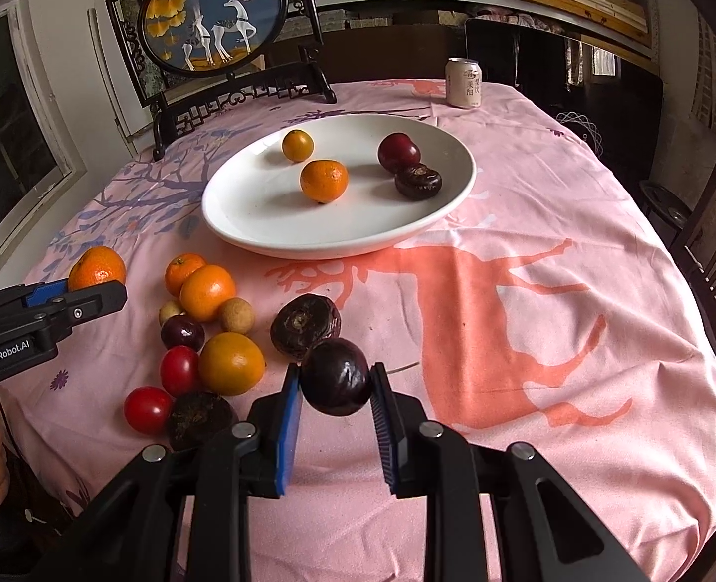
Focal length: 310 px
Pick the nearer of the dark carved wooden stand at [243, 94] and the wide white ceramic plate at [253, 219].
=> wide white ceramic plate
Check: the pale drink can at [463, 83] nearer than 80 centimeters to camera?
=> Yes
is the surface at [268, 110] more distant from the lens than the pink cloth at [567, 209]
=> Yes
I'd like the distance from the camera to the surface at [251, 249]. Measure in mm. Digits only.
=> 198
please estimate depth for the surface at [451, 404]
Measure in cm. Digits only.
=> 14.6
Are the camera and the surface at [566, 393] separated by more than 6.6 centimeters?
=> Yes
